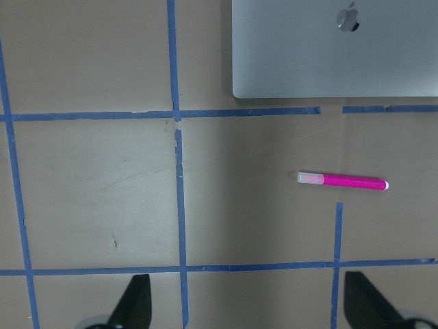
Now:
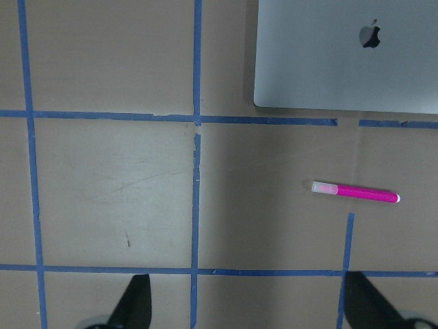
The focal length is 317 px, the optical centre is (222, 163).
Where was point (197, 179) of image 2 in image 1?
[180, 176]
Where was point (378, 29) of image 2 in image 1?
[356, 11]
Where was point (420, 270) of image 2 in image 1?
[414, 257]
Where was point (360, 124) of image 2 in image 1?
[343, 111]
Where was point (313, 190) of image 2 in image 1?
[298, 181]
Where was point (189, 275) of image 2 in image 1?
[178, 273]
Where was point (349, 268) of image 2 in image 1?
[341, 258]
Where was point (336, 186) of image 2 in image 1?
[322, 175]
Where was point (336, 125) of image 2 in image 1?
[319, 113]
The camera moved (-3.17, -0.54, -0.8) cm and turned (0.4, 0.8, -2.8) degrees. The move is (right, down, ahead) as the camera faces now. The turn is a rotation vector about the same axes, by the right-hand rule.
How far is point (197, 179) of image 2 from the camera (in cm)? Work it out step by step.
In image 1: (180, 176)
Lens distortion: small
Without the rotation = (180, 176) rotated by (-0.4, -0.8, 2.8) degrees = (175, 176)
Disparity in x = 175 - 197 = -22 px
Pixels from centre = 175 - 222 = -47 px
Depth = (focal length * move right - pixels from centre * move ahead) / disparity = (317 * (-3.17) - (-47) * (-0.8)) / (-22) = (-1004.89 - 37.6) / (-22) = -1042.49 / (-22) = 47.4 cm
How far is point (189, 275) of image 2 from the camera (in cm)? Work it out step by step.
In image 1: (178, 273)
Lens distortion: small
Without the rotation = (178, 273) rotated by (-0.4, -0.8, 2.8) degrees = (168, 273)
Disparity in x = 168 - 189 = -21 px
Pixels from centre = 168 - 222 = -54 px
Depth = (focal length * move right - pixels from centre * move ahead) / disparity = (317 * (-3.17) - (-54) * (-0.8)) / (-21) = (-1004.89 - 43.2) / (-21) = -1048.09 / (-21) = 49.9 cm
